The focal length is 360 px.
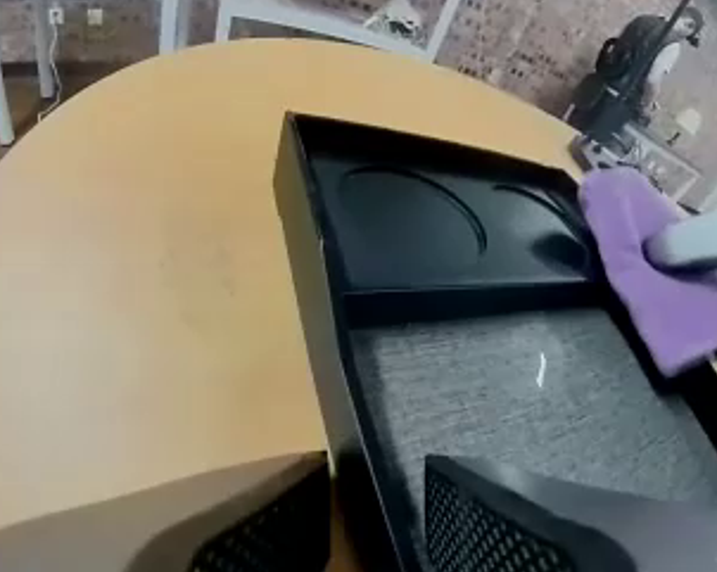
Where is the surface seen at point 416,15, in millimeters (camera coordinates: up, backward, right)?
(1274, -1422, 260)

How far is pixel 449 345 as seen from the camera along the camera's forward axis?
0.148m

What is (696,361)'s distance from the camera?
157mm

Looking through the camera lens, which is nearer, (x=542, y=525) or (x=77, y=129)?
(x=542, y=525)

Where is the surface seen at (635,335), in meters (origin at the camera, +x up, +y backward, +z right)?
(-0.032, -0.180, 0.164)

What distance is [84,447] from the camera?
0.098 metres

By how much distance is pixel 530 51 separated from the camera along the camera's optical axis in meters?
2.079

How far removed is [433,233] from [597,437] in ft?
0.406

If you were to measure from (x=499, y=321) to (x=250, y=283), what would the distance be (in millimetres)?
114

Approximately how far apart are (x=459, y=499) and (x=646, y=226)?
0.216m

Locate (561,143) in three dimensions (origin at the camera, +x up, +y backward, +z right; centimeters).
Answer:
(23.4, -51.3, 33.2)

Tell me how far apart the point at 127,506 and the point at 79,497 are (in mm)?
40

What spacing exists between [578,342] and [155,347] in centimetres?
19.2

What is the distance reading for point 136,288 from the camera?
13.9 centimetres

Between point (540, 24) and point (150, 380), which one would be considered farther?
point (540, 24)

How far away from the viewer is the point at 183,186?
18.8 centimetres

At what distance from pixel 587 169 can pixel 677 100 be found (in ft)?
12.588

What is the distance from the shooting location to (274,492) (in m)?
0.085

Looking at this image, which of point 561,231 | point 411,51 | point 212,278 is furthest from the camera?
point 411,51

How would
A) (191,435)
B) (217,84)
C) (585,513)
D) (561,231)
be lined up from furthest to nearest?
(217,84) > (561,231) > (191,435) > (585,513)

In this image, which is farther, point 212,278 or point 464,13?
point 464,13

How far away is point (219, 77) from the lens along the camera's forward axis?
0.307 meters

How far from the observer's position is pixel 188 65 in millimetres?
307
